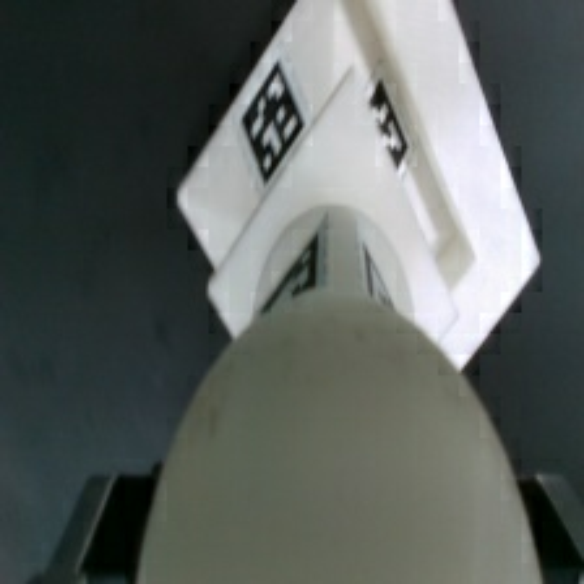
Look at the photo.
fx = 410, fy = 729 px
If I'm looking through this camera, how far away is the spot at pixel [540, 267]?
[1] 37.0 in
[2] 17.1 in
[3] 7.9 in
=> [3]
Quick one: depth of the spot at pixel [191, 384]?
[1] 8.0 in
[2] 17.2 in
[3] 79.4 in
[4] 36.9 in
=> [1]
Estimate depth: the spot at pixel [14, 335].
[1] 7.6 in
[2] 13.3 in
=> [1]
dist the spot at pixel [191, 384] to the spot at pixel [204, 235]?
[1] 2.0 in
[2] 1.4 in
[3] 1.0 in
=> [1]
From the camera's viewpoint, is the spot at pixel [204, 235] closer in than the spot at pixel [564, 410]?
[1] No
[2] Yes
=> [2]
